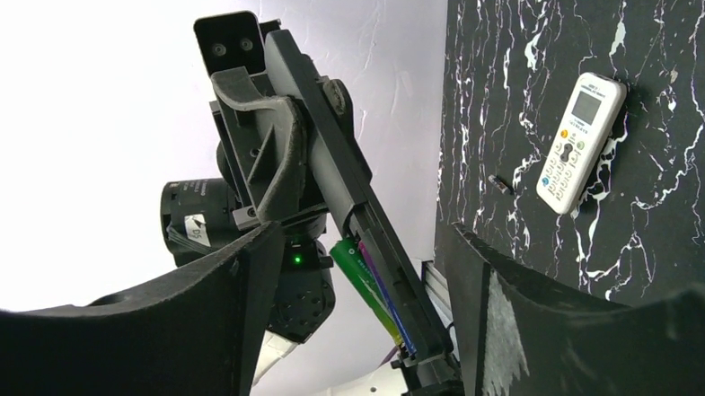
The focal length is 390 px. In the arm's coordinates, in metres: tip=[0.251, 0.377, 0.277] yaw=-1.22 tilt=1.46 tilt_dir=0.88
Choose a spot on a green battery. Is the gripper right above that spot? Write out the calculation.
Green battery: at (359, 275)
Going straight down, the gripper lands at: (360, 230)
Offset right in the picture ≈ 0.004 m
Offset up in the picture ≈ -0.016 m
Picture right, in the arm's axes = (cos(yaw), sin(yaw)) = (cos(-1.22), sin(-1.22)) = (0.344, -0.939)
Picture up, in the arm's axes = (-sin(yaw), cos(yaw)) = (0.939, 0.344)
Move = offset right × picture right + offset up × picture up = 0.004 × (0.344, -0.939) + (-0.016) × (0.939, 0.344) = (-0.014, -0.009) m
New position = tip + move = (0.251, 0.377) + (-0.014, -0.009) = (0.237, 0.368) m
Distance to move = √((-0.014)² + (-0.009)²) = 0.017 m
Lined up (within 0.02 m)? 0.017 < 0.02, so yes
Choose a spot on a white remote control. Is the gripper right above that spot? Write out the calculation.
White remote control: at (582, 141)
Going straight down, the gripper lands at: (360, 230)
Offset right in the picture ≈ -0.144 m, after correcting for the viewing angle (in raw pixels, the point is right of the landing spot)
Offset up in the picture ≈ 0.087 m
Picture right, in the arm's axes = (cos(yaw), sin(yaw)) = (cos(-1.22), sin(-1.22)) = (0.344, -0.939)
Picture up, in the arm's axes = (-sin(yaw), cos(yaw)) = (0.939, 0.344)
Move = offset right × picture right + offset up × picture up = -0.144 × (0.344, -0.939) + 0.087 × (0.939, 0.344) = (0.032, 0.165) m
New position = tip + move = (0.251, 0.377) + (0.032, 0.165) = (0.283, 0.542) m
Distance to move = √(0.032² + 0.165²) = 0.168 m
Lined up (within 0.02 m)? 0.168 ≥ 0.02, so no
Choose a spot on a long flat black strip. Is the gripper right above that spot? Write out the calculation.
Long flat black strip: at (314, 118)
Going straight down, the gripper lands at: (360, 230)
Offset right in the picture ≈ 0.001 m
Offset up in the picture ≈ 0.043 m
Picture right, in the arm's axes = (cos(yaw), sin(yaw)) = (cos(-1.22), sin(-1.22)) = (0.344, -0.939)
Picture up, in the arm's axes = (-sin(yaw), cos(yaw)) = (0.939, 0.344)
Move = offset right × picture right + offset up × picture up = 0.001 × (0.344, -0.939) + 0.043 × (0.939, 0.344) = (0.041, 0.014) m
New position = tip + move = (0.251, 0.377) + (0.041, 0.014) = (0.292, 0.391) m
Distance to move = √(0.041² + 0.014²) = 0.043 m
Lined up (within 0.02 m)? 0.043 ≥ 0.02, so no
